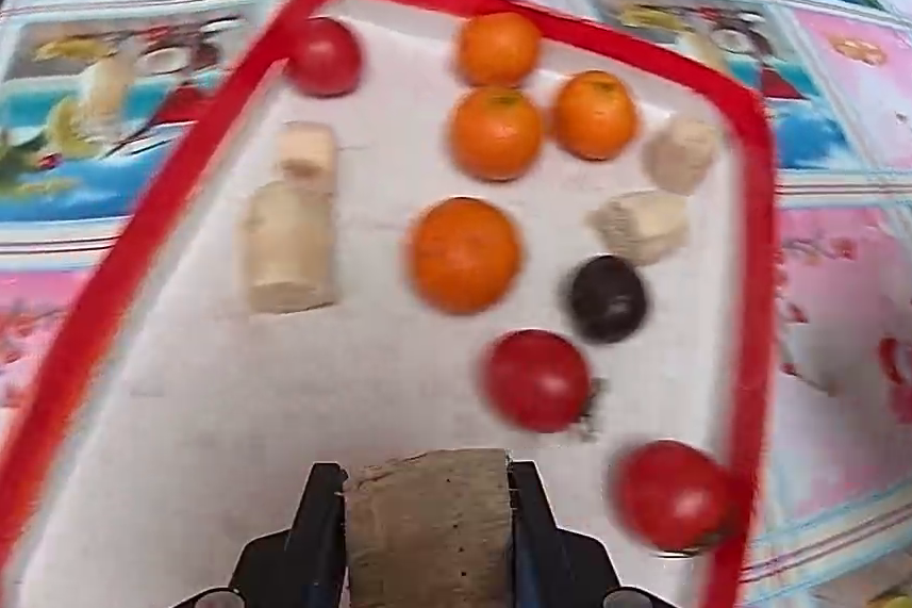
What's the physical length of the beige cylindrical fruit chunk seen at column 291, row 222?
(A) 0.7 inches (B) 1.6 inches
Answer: B
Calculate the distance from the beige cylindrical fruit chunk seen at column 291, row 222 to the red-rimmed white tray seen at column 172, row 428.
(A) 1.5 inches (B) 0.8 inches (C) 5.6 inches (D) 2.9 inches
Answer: D
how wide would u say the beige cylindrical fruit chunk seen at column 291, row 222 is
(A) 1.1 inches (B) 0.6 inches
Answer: A
